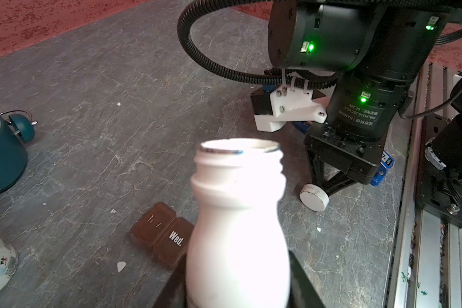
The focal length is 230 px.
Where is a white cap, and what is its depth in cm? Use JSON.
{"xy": [314, 198], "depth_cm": 27.7}
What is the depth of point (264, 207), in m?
0.066
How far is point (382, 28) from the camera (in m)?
0.168
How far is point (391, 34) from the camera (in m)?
0.165
